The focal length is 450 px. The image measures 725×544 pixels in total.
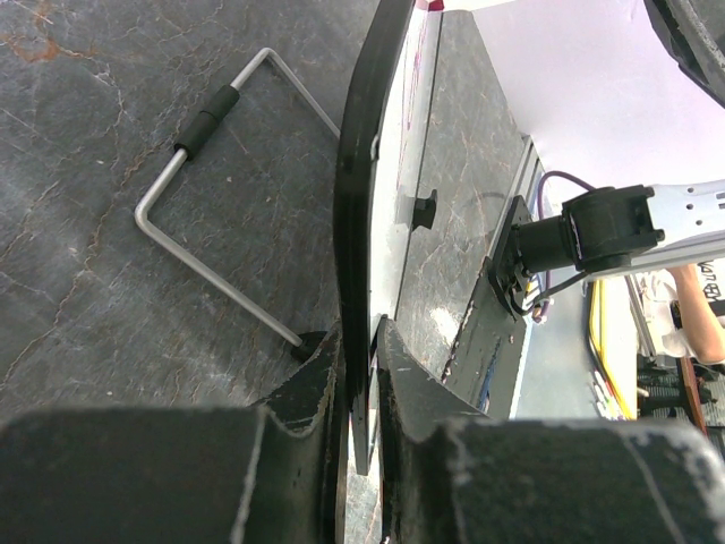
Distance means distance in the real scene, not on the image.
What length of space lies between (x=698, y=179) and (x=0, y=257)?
915mm

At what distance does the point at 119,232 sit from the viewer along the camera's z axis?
180mm

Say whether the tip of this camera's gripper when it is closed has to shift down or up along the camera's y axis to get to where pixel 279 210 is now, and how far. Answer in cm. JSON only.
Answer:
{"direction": "up", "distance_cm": 5.5}

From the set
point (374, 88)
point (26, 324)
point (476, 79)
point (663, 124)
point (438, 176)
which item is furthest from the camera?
point (663, 124)

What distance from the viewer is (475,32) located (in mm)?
647

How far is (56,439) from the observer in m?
0.03

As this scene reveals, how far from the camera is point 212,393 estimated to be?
198 millimetres

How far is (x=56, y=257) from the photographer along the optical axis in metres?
0.16

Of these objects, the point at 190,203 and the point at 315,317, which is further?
the point at 315,317

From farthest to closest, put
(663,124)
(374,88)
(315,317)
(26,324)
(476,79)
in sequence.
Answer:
1. (663,124)
2. (476,79)
3. (315,317)
4. (26,324)
5. (374,88)

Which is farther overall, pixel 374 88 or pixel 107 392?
pixel 107 392

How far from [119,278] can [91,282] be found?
0.035 ft

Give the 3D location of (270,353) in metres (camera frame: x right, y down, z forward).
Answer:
(-0.051, 0.041, 0.229)

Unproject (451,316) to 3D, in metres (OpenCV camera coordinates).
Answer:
(0.073, 0.039, 0.399)

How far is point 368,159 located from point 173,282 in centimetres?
14.9

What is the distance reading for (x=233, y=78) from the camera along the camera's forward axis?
247 millimetres

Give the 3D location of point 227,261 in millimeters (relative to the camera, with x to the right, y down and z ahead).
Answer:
(-70, -6, 219)

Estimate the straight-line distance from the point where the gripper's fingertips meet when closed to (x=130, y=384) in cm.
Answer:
9.6

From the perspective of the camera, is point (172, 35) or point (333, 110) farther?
point (333, 110)

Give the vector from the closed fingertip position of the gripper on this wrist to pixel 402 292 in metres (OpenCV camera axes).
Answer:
(0.028, -0.004, 0.191)

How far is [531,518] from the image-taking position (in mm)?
30

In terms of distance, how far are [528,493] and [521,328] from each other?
52.7 cm

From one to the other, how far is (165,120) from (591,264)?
1.458 ft

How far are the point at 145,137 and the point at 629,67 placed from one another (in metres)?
0.70

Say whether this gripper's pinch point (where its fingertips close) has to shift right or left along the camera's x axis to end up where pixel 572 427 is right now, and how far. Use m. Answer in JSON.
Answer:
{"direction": "right", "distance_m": 0.019}

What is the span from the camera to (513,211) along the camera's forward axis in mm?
584

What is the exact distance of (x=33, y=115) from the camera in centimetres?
16.4
